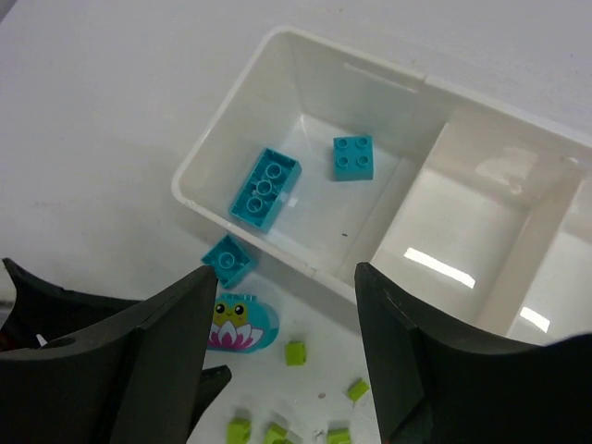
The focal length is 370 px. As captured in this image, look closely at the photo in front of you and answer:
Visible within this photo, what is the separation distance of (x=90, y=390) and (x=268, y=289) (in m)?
0.240

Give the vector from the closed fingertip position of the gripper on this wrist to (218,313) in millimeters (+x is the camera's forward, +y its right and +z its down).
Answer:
(121, -53, 46)

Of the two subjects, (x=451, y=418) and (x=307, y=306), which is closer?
(x=451, y=418)

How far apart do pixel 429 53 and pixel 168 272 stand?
302 mm

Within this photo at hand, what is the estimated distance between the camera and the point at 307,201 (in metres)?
0.309

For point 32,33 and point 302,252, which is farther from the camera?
point 32,33

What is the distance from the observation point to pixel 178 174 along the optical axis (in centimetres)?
23.5

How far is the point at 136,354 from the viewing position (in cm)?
7.8

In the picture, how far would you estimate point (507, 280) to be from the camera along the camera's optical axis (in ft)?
0.818

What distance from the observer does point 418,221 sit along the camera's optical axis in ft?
0.939

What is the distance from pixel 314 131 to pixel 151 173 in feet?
0.517

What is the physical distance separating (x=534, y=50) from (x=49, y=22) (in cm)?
50.6

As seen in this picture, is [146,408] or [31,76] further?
[31,76]

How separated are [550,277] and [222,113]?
0.259 m

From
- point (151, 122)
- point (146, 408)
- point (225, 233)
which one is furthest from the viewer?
point (151, 122)

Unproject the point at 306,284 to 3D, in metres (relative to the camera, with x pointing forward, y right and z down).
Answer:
(0.295, 0.007, 0.048)

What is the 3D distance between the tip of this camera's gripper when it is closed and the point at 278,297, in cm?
15.3

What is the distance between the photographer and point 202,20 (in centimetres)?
37.7

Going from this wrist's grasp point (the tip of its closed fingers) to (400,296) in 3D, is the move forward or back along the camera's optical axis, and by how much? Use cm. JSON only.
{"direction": "back", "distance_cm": 4.4}

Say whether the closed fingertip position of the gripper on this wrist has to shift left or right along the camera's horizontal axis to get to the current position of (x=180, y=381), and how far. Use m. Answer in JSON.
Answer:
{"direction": "left", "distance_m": 0.029}

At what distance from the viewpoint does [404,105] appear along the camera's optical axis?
24.9cm

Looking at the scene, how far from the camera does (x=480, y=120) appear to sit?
0.220m

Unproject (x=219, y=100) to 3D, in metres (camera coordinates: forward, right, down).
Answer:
(0.350, -0.075, -0.119)

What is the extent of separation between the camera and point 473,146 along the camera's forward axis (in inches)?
9.64

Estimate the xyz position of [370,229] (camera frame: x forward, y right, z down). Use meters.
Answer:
(0.293, 0.058, 0.004)

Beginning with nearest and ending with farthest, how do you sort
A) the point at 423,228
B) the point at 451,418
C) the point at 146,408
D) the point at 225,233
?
the point at 451,418, the point at 146,408, the point at 423,228, the point at 225,233

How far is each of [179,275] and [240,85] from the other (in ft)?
0.547
